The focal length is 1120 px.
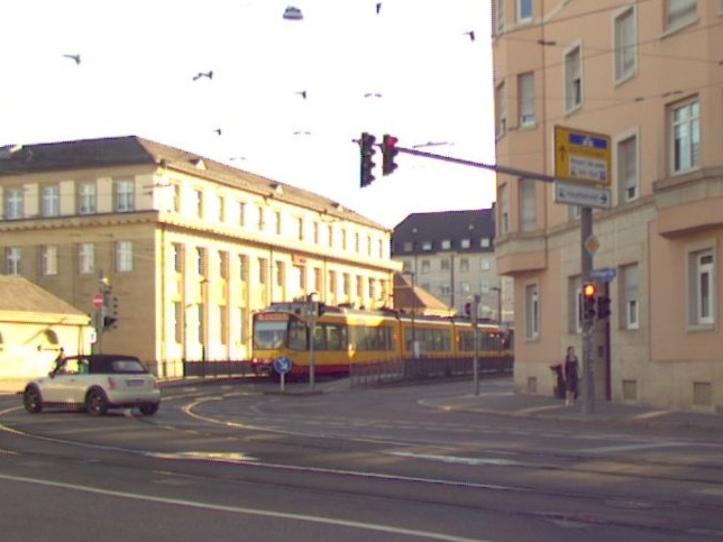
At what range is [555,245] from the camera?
3519cm

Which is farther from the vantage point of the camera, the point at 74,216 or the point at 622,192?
the point at 74,216

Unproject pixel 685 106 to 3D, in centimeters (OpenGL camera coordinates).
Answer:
(753, 370, -2576)

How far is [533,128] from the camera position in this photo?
3653cm

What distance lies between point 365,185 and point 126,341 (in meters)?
50.0

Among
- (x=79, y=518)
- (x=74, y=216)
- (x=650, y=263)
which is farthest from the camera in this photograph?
(x=74, y=216)

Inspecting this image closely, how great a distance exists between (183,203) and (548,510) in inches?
2604

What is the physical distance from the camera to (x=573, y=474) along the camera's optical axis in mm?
13513

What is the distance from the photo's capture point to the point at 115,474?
13656 mm

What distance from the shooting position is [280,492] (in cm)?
1184

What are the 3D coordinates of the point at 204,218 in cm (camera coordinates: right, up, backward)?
(-1049, 340, -7708)

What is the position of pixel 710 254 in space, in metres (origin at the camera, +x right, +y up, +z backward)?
(8.09, 0.39, -25.58)

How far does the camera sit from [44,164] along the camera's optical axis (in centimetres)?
7755

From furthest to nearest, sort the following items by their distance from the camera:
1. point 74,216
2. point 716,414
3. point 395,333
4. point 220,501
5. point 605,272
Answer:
point 74,216, point 395,333, point 605,272, point 716,414, point 220,501

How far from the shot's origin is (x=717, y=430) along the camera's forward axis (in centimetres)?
2285

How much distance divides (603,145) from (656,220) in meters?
3.02

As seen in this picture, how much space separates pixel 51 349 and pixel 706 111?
149 feet

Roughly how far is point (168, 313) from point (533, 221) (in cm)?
4020

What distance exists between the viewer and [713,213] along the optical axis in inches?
967

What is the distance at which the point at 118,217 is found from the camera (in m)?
72.8

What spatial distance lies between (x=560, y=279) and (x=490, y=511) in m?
25.1

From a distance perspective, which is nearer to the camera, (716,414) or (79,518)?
(79,518)

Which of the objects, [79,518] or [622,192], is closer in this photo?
[79,518]
